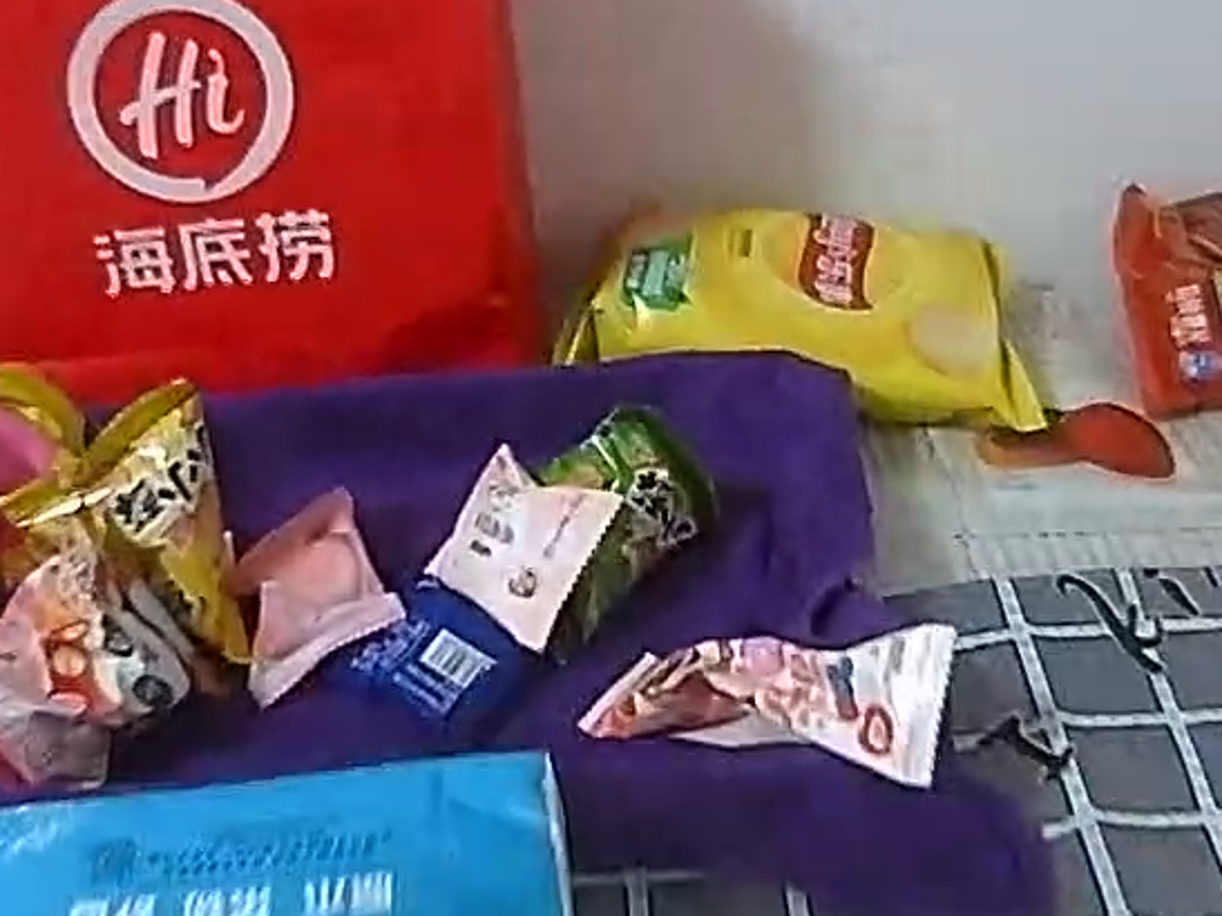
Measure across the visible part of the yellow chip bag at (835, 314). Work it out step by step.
Real span ≈ 16.2 cm
Endpoints: (600, 281), (1004, 339)
Apparent span = √((1004 - 600)² + (339 - 281)²) = 408 px
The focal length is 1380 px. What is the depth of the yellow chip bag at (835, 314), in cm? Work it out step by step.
Distance = focal length × real span / apparent span = 1380 × 16.2 / 408 = 54.8 cm
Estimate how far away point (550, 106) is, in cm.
56.4
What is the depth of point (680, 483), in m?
0.449
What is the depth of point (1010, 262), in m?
0.620
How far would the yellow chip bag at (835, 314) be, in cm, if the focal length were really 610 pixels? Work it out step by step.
Distance = focal length × real span / apparent span = 610 × 16.2 / 408 = 24.2 cm
